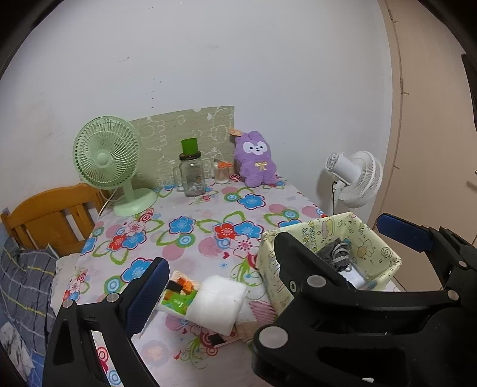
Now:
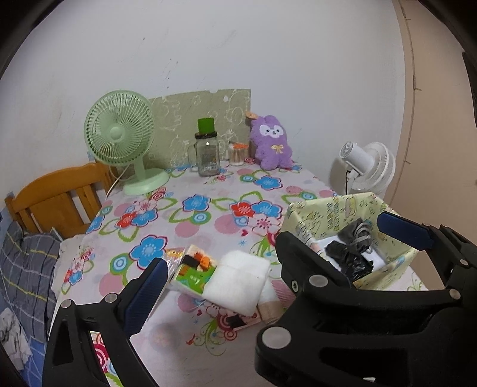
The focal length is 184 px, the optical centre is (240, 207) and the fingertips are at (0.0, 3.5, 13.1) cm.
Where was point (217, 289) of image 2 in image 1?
[198, 311]
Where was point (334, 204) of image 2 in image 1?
[309, 229]
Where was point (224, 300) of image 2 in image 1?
[205, 321]
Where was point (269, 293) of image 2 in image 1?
[246, 314]
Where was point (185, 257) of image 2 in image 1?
[170, 282]
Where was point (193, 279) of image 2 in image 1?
[177, 303]
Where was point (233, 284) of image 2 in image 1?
[213, 306]
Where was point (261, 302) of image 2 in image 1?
[238, 323]
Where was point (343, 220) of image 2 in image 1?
[320, 241]
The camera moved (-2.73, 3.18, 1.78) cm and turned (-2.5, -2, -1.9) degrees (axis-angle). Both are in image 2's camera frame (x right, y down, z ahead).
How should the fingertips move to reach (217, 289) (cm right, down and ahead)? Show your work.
Match in image 1: (198, 311)
Lens distortion: too large to triangulate
Estimated depth ≈ 21.1 cm
Right of the camera ≈ -2.9 cm
Down from the camera ≈ 10.2 cm
From the fingertips = (right, down, depth) - fingertips = (-2.9, 10.2, 21.1) - (0.0, 3.5, 13.1) = (-2.9, 6.7, 8.0) cm
Would closing now pinch that exact spot? no
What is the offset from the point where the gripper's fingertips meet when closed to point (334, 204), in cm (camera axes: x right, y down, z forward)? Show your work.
Match in image 1: (309, 229)
Lens distortion: too large to triangulate
Estimated depth ≈ 27.5 cm
Right of the camera ≈ 15.4 cm
Down from the camera ≈ -0.5 cm
From the fingertips = (right, down, depth) - fingertips = (15.4, -0.5, 27.5) - (0.0, 3.5, 13.1) = (15.4, -4.0, 14.4) cm
Would closing now pinch that exact spot? no
